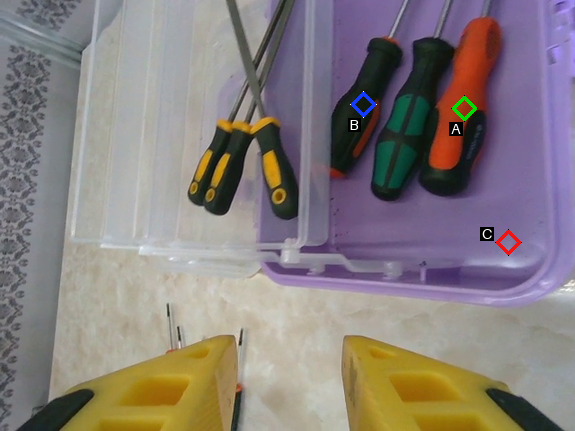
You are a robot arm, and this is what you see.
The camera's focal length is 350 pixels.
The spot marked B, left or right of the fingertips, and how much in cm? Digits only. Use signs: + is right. 5.0
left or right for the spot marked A right
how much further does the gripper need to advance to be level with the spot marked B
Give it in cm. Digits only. 17.5
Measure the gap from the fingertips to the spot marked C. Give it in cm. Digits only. 15.7
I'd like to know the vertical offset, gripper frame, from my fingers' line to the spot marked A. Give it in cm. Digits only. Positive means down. -4.4
